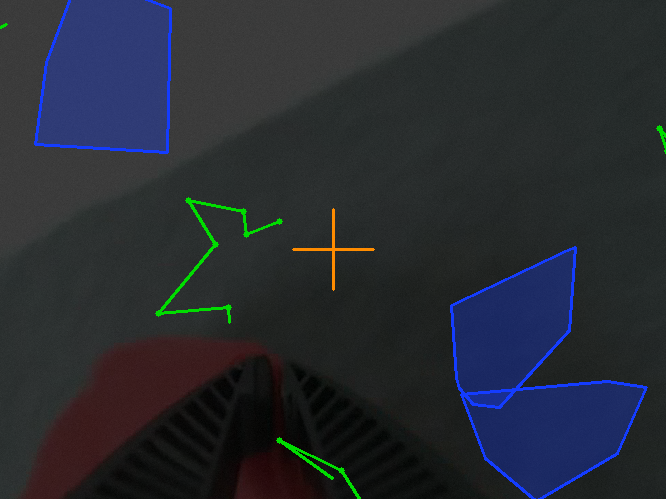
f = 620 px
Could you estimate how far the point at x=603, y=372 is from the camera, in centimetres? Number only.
30.8

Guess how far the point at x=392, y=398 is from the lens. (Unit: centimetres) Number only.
32.5

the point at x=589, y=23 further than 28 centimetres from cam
yes

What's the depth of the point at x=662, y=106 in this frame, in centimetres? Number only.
36.5

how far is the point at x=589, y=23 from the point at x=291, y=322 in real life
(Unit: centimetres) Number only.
26.7

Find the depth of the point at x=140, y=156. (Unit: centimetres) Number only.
43.8

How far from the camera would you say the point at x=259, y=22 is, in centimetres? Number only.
39.9

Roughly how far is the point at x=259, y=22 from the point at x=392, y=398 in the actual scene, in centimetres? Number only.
24.8

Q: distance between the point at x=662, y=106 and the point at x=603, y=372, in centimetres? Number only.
16.3

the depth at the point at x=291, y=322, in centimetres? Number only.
36.0

